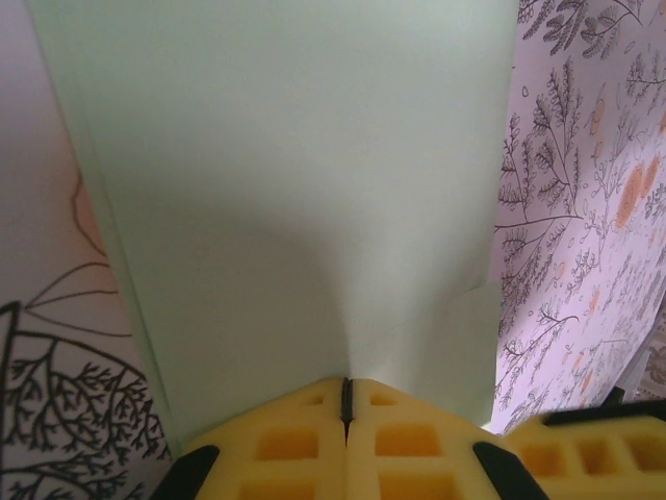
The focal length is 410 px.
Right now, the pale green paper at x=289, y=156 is 0.06 meters from the gripper tips.
